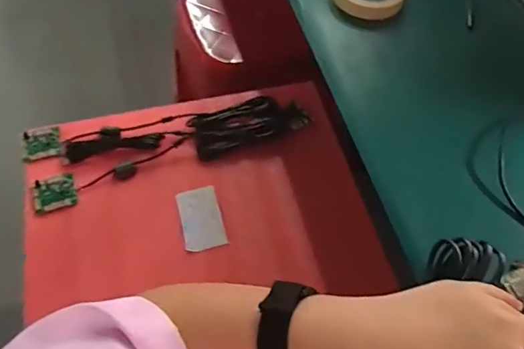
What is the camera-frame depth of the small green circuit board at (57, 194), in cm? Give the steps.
Edge pixels: (31, 201), (77, 189)
Physical size parallel to the image plane: about 7.3 cm
Size in the image = sqrt((77 - 31)^2 + (201 - 189)^2) = 48 px
Focal length: about 470 px
Distance = focal length * physical size / size in the image = 470 * 7.3 / 48 = 71.5 cm
